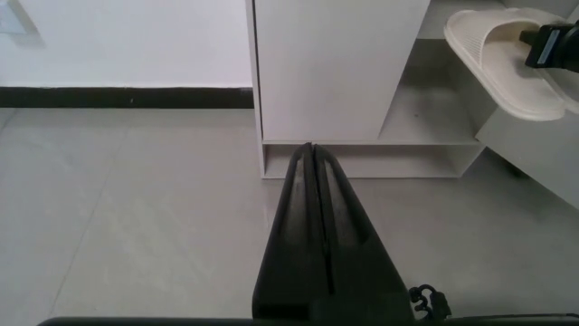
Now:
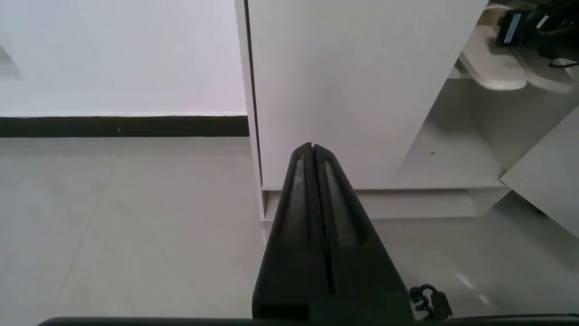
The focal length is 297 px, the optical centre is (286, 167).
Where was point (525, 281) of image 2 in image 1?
[497, 229]
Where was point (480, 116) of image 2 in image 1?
[459, 84]
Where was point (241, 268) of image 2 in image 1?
[244, 217]
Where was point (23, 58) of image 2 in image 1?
[47, 30]
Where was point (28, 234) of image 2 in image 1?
[51, 189]
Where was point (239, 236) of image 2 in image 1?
[242, 191]
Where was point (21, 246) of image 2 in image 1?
[46, 199]
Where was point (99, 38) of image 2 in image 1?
[118, 11]
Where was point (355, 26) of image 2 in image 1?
out of view
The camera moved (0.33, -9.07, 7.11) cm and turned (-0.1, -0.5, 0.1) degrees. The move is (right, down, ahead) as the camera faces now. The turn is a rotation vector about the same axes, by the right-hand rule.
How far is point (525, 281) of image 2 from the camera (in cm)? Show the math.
In image 1: (497, 229)
Lens distortion: small
With the camera's turn undone = (497, 229) rotated by (0.1, 0.5, -0.1) degrees = (501, 228)
Shift in y = 228 - 281 = -53 px
Pixels from centre = 228 - 167 = 61 px
Depth = (focal length * move down - pixels from centre * move ahead) / shift = (297 * (-9.07) - 61 * 7.11) / (-53) = (-2693.79 - 433.71) / (-53) = -3127.5 / (-53) = 59.0 cm
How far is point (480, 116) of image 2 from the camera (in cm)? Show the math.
In image 1: (459, 84)
Lens distortion: small
With the camera's turn undone = (459, 84) rotated by (0.1, 0.5, -0.1) degrees = (462, 83)
Shift in y = 83 - 116 = -33 px
Pixels from centre = 83 - 167 = -84 px
Depth = (focal length * move down - pixels from centre * move ahead) / shift = (297 * (-9.07) - (-84) * 7.11) / (-33) = (-2693.79 - (-597.24)) / (-33) = -2096.55 / (-33) = 63.5 cm
